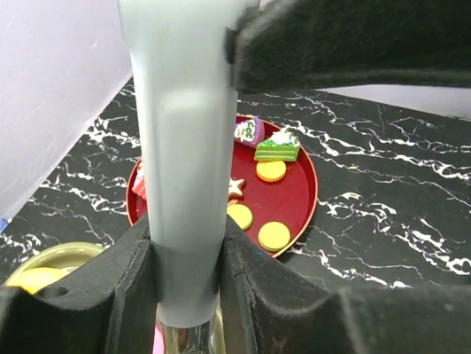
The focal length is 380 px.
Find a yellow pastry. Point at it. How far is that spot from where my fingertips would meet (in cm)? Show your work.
Where the fingertips would meet: pixel (187, 218), depth ≈ 14.9 cm
Yellow pastry: pixel (274, 237), depth ≈ 55.4 cm
Forward = object depth − fingertip depth = 55.4 − 14.9 = 40.5 cm
Right of the fingertips ≈ 11.9 cm
Down from the fingertips ≈ 7.6 cm
Straight-line distance = √(forward² + right² + down²) = √(40.5² + 11.9² + 7.6²) = 42.9 cm
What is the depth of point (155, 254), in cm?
11.0
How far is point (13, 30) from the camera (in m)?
0.60
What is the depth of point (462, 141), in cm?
61.4
